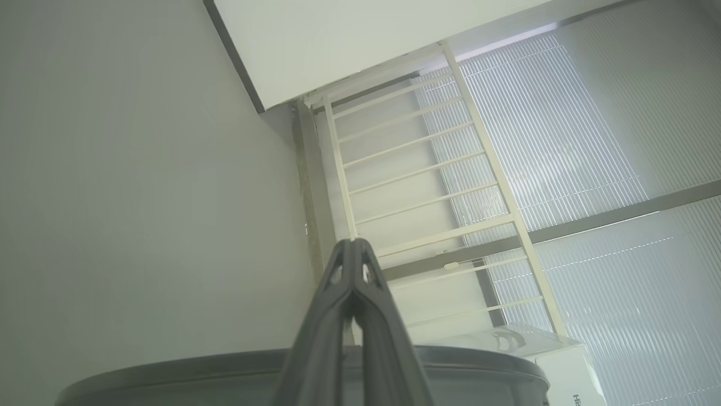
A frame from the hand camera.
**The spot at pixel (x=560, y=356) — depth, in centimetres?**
42.5

